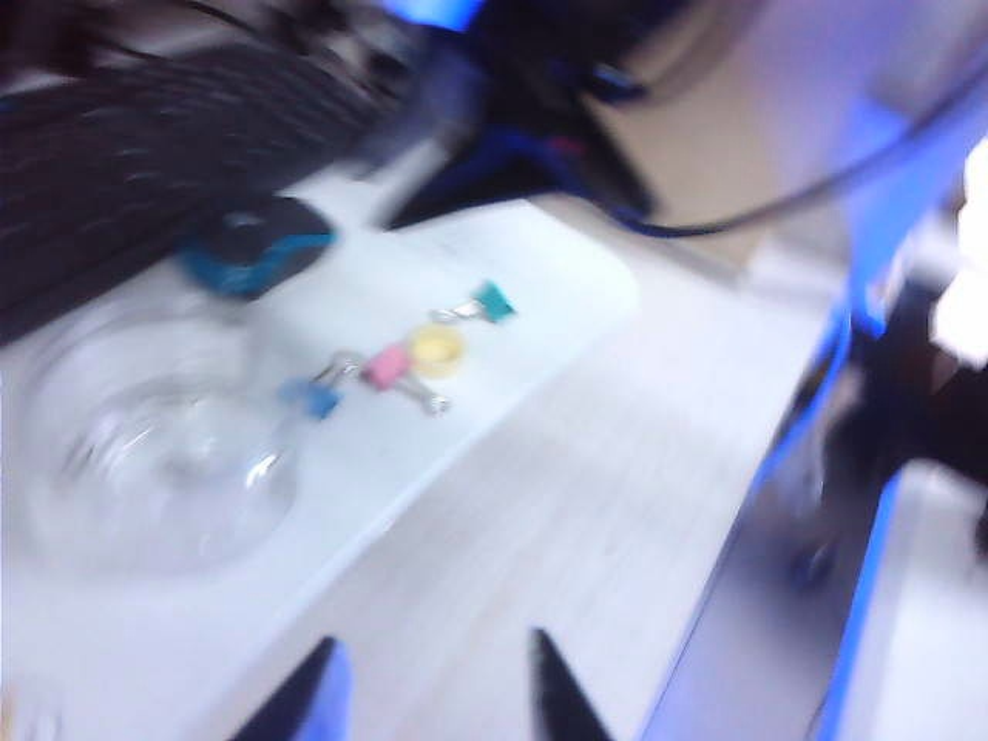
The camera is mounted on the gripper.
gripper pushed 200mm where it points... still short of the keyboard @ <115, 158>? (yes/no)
Yes.
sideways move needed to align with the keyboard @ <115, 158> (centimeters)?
From here, 22.4cm to the left.
